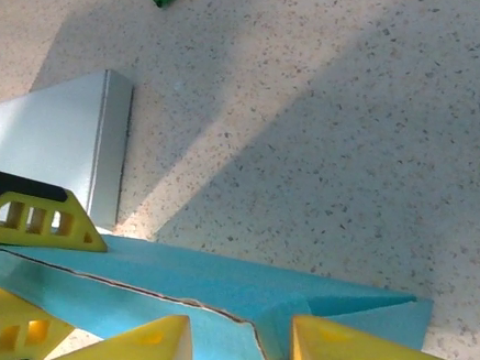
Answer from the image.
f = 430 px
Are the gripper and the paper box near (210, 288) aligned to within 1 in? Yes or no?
yes
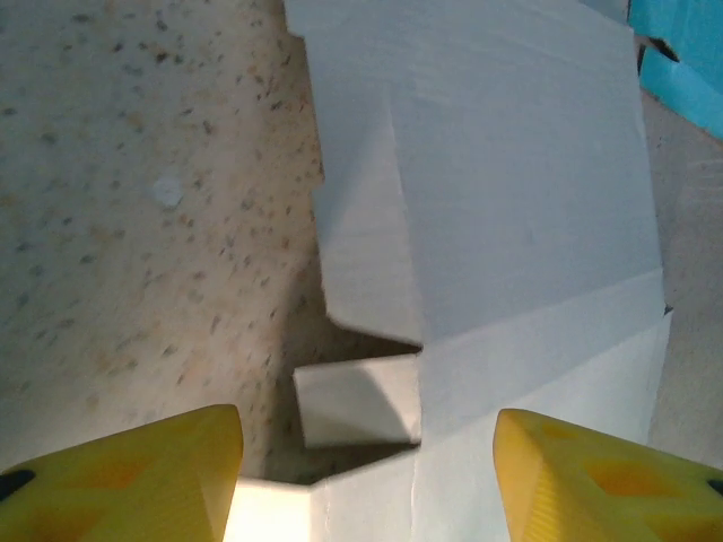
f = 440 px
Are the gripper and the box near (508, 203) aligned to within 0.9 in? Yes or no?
no
